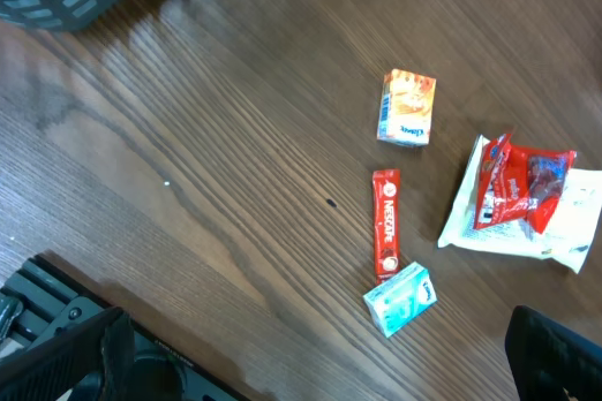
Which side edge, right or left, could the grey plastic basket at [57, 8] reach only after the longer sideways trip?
right
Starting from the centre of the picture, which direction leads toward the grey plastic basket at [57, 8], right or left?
left
